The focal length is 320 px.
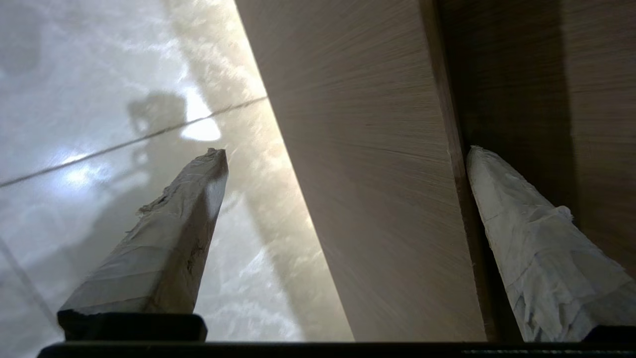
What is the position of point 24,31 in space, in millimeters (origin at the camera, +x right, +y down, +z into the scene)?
(-330, -163, 355)

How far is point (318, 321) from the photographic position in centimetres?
52.6

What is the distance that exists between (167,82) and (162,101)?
0.081ft

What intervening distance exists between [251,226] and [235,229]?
0.076 feet

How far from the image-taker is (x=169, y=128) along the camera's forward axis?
1.342 ft

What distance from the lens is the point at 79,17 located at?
363 mm

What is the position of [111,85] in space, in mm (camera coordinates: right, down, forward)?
(-253, -112, 384)

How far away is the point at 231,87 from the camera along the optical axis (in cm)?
41.5

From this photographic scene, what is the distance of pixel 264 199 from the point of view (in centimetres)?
45.6

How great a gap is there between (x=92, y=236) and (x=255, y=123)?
0.260 m

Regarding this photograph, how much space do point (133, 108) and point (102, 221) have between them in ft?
0.502

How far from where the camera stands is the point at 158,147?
410 millimetres

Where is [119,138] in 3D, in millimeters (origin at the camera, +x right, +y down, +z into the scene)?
(-251, -50, 398)

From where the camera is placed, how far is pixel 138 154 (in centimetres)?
40.7

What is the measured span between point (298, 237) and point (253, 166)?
0.416ft

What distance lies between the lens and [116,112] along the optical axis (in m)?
0.391

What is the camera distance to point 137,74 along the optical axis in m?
0.388

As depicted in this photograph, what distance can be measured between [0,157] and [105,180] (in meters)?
0.110
